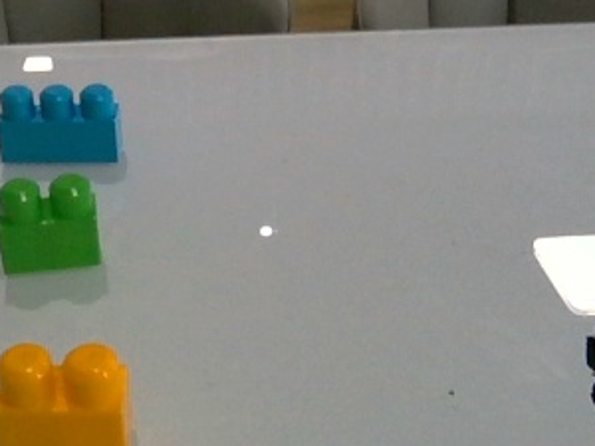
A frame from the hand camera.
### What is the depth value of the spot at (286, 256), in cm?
about 54.2cm

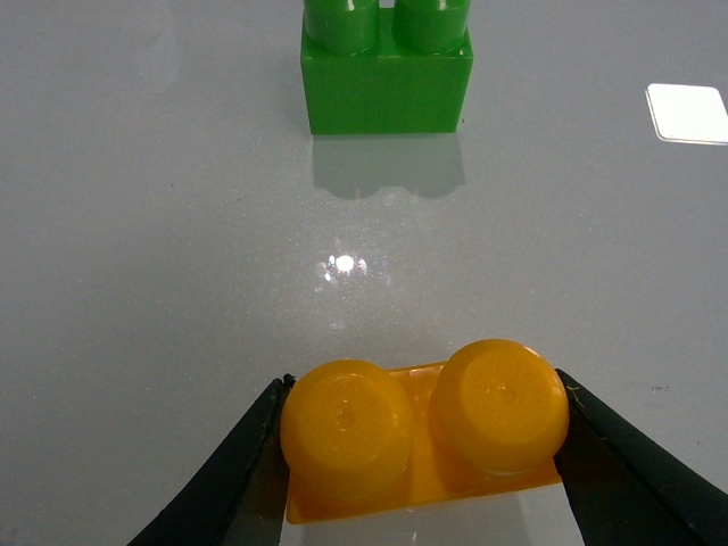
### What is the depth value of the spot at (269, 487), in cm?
about 8.4cm

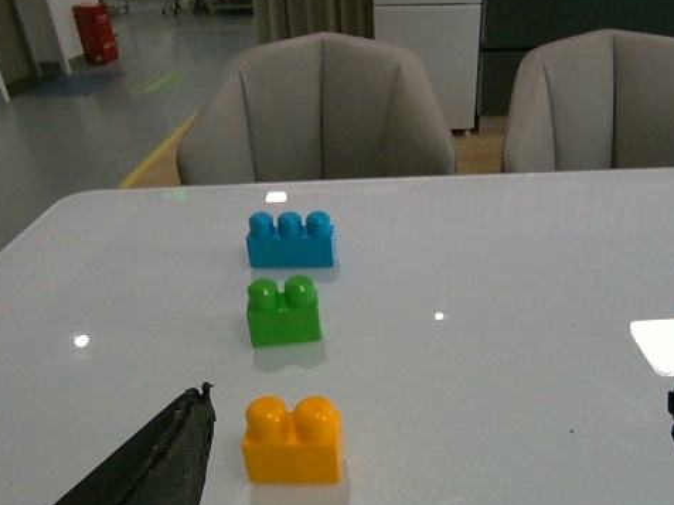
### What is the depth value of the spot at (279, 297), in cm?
about 51.6cm

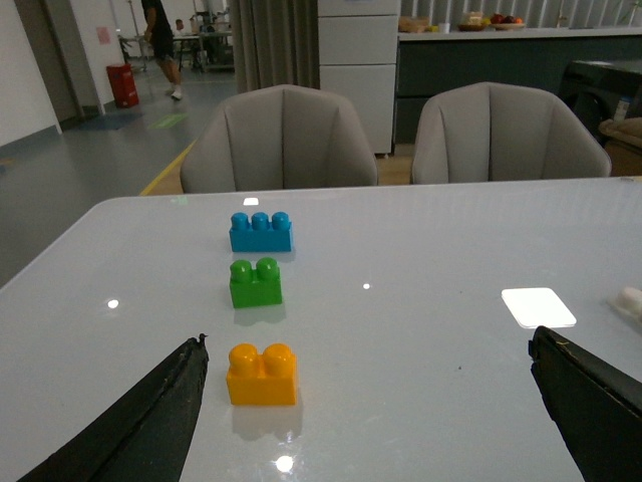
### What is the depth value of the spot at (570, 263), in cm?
about 59.1cm

